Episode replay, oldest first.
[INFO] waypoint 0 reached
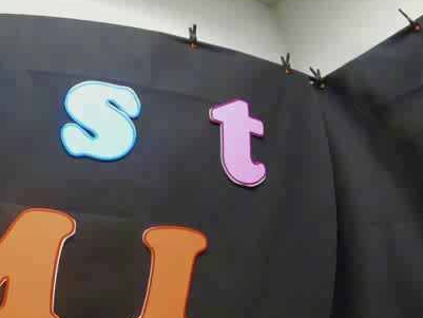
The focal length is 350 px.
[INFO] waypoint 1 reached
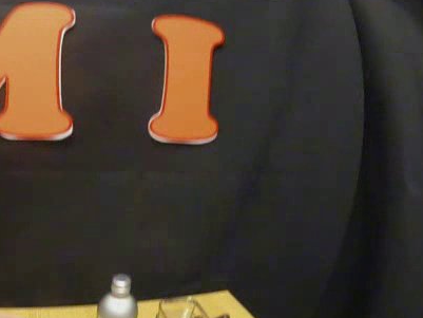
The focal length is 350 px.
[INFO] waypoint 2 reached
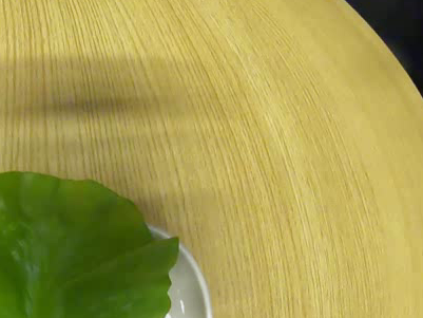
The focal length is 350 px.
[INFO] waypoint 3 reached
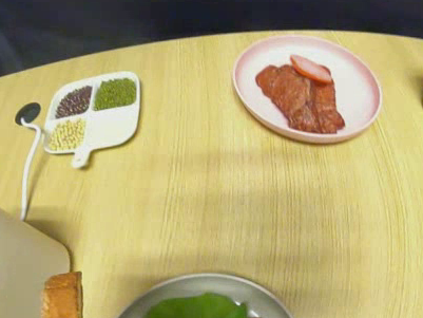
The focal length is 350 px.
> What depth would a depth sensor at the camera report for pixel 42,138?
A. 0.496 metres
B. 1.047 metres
A
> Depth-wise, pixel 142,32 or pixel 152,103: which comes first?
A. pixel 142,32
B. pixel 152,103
B
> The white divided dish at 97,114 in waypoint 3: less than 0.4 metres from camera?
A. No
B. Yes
A
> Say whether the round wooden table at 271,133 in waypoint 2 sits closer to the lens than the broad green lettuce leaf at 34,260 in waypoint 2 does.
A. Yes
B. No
B
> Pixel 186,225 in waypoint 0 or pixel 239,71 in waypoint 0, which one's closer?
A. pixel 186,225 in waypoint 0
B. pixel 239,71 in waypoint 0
A
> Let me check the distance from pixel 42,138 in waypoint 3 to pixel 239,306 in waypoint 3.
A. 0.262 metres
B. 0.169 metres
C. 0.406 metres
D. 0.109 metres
C
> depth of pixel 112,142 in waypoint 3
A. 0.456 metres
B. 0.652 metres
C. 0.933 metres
A
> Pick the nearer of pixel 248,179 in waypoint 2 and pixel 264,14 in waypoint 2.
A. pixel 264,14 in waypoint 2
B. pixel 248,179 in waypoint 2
B
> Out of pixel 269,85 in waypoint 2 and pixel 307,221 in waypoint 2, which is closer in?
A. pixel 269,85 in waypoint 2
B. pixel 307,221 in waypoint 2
B
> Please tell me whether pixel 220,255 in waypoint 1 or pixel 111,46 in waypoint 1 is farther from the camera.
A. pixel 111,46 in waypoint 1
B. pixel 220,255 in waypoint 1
B
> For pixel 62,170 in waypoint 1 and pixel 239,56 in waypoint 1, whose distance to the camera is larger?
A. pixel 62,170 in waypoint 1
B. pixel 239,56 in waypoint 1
B
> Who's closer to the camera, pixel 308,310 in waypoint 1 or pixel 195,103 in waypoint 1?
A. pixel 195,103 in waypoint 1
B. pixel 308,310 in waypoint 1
A
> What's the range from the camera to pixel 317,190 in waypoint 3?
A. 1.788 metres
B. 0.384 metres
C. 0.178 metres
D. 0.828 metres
B
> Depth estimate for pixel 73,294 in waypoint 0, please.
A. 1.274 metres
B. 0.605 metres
B
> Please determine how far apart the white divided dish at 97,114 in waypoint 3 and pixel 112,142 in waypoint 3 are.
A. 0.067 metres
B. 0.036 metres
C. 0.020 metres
A
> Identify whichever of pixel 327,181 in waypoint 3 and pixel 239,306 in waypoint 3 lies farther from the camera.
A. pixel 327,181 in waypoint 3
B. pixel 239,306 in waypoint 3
A
